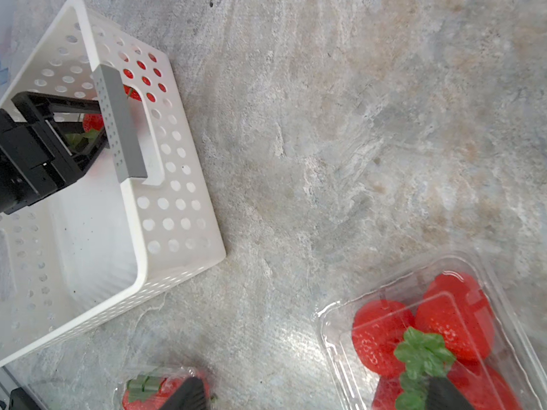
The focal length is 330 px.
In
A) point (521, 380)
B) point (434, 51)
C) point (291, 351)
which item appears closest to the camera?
point (521, 380)

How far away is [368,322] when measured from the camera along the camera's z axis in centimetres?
17.7

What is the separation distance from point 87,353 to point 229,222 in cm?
26.0

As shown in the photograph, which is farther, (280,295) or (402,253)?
(280,295)

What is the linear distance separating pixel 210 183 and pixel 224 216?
0.031m

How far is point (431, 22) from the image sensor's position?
0.191 meters

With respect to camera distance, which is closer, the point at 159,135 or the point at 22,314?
the point at 159,135

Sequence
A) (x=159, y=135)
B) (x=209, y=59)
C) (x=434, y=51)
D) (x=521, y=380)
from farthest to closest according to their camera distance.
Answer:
1. (x=209, y=59)
2. (x=159, y=135)
3. (x=434, y=51)
4. (x=521, y=380)

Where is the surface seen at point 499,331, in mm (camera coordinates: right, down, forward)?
(126, 66, 167)

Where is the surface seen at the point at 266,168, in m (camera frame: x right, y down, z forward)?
(-0.004, -0.027, 0.266)

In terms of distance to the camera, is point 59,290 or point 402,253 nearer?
point 402,253

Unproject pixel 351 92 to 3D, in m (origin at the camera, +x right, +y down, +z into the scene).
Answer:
(0.054, -0.072, 0.222)

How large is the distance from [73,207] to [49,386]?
22.3cm

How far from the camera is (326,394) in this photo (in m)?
0.232

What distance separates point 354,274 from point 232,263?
11.0 centimetres

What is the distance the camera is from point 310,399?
240 millimetres

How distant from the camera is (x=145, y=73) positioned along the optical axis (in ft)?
0.954

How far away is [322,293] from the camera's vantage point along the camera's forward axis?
0.772ft

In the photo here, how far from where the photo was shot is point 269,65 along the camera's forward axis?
10.43 inches

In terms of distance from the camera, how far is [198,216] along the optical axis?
27.3 centimetres

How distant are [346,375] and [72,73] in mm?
330

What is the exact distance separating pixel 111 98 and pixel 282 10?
13.6 cm

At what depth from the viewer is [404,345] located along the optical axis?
0.161 metres
